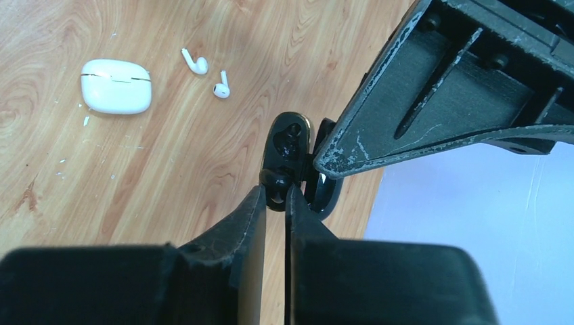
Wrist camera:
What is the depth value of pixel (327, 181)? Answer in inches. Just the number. 5.2
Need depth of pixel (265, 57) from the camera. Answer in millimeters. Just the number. 369
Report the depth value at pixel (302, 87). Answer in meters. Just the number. 0.419
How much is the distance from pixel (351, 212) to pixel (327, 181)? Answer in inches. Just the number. 16.7
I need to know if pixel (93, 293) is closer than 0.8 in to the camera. Nope
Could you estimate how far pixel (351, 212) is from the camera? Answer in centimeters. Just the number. 53.3
